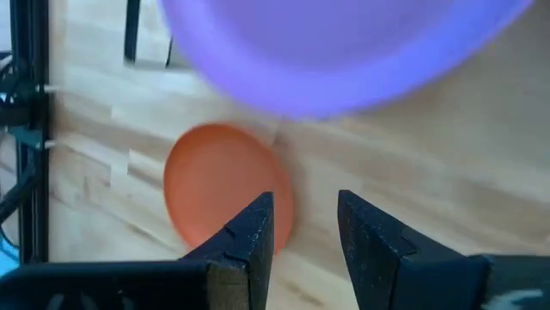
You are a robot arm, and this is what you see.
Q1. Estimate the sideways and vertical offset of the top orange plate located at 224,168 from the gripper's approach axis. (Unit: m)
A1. Move 0.09 meters to the left and 0.09 meters down.

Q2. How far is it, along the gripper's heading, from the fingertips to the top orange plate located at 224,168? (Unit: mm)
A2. 253 millimeters.

